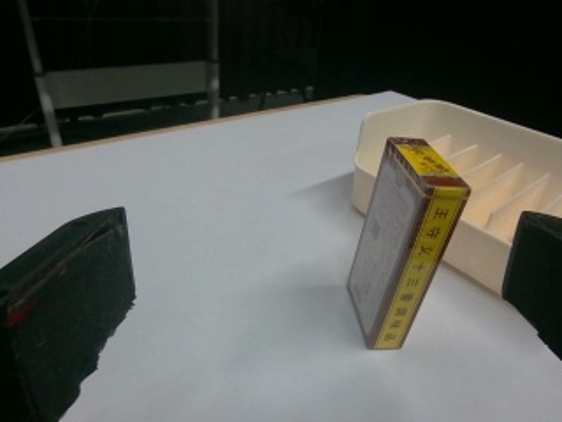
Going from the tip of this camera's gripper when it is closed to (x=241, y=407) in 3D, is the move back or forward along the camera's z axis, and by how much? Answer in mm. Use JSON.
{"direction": "forward", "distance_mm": 93}

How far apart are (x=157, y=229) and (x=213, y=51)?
174.7 cm

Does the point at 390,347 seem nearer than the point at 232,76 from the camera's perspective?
Yes

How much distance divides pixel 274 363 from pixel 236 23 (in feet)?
7.322

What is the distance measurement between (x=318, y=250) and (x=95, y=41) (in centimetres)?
195.8

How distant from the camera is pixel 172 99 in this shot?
89.05 inches

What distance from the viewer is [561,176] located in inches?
13.49

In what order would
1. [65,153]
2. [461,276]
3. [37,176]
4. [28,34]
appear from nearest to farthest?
1. [461,276]
2. [37,176]
3. [65,153]
4. [28,34]

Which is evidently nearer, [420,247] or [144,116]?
[420,247]

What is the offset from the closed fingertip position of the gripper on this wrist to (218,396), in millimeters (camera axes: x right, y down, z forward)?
(-45, 95, 97)

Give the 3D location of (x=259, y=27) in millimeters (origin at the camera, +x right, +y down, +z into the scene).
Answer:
(-126, -1052, 2182)

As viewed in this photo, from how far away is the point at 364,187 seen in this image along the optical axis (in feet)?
1.162

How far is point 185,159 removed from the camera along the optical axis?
1.479 ft

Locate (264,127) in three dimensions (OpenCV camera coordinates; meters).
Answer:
(-0.024, -0.121, 0.553)

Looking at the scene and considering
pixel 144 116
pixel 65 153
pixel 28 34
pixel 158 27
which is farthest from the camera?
pixel 144 116

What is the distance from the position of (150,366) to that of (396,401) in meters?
0.143

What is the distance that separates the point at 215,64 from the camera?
1922 mm

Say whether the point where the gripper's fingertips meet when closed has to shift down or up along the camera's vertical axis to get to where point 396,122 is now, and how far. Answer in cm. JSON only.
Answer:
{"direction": "up", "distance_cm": 9.8}

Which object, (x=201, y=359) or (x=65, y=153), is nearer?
(x=201, y=359)

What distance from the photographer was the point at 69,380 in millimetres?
68

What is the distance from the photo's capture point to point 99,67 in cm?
187.4

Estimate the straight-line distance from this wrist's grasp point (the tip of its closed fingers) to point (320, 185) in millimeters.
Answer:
313

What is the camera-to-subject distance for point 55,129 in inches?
63.38

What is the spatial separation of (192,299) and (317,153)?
11.12 inches

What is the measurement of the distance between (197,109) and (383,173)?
7.227ft

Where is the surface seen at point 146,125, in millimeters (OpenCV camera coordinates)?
(-751, -476, 2131)

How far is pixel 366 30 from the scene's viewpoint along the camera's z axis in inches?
46.55
